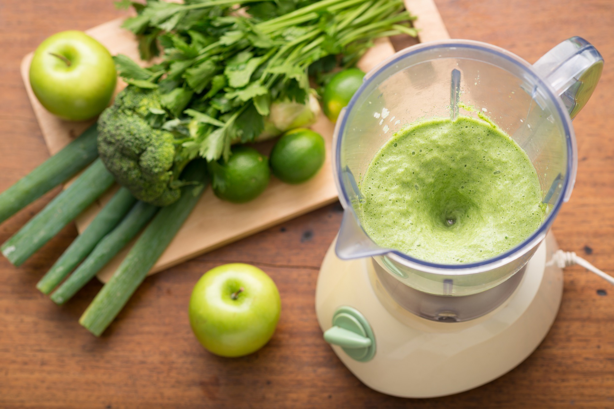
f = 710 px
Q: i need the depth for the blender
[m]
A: I'd estimate 0.468 m.
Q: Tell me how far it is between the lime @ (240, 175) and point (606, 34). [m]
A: Somewhere around 0.335 m.
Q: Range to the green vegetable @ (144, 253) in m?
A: Its depth is about 0.598 m.
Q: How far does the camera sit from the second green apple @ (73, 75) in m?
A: 0.592 m.
